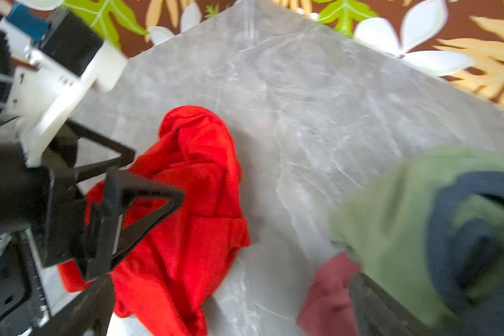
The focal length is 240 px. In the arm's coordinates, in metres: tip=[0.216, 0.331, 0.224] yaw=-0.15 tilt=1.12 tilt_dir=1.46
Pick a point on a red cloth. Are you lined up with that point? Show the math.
Red cloth: at (171, 274)
Going straight down, the gripper lands at: (241, 323)
Error right in the image ≈ -0.070 m
Error up in the image ≈ 0.038 m
Image right, in the arm's axes = (cos(yaw), sin(yaw)) = (cos(-0.15), sin(-0.15)) = (0.989, -0.149)
Image up, in the arm's axes = (-sin(yaw), cos(yaw)) = (0.149, 0.989)
Move = error right · image right + error up · image up = -0.070 · (0.989, -0.149) + 0.038 · (0.149, 0.989) = (-0.064, 0.048) m
New position = tip + move = (0.216, 0.331) + (-0.064, 0.048) = (0.152, 0.379) m
Distance to move = √((-0.064)² + 0.048²) = 0.080 m
Lined up (within 0.02 m)? 0.080 ≥ 0.02, so no
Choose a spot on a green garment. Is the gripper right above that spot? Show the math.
Green garment: at (379, 225)
Going straight down, the gripper lands at: (241, 323)
Error right in the image ≈ 0.106 m
Error up in the image ≈ 0.046 m
Image right, in the arm's axes = (cos(yaw), sin(yaw)) = (cos(-0.15), sin(-0.15)) = (0.989, -0.149)
Image up, in the arm's axes = (-sin(yaw), cos(yaw)) = (0.149, 0.989)
Move = error right · image right + error up · image up = 0.106 · (0.989, -0.149) + 0.046 · (0.149, 0.989) = (0.112, 0.030) m
New position = tip + move = (0.216, 0.331) + (0.112, 0.030) = (0.328, 0.361) m
Distance to move = √(0.112² + 0.030²) = 0.116 m
Lined up (within 0.02 m)? 0.116 ≥ 0.02, so no
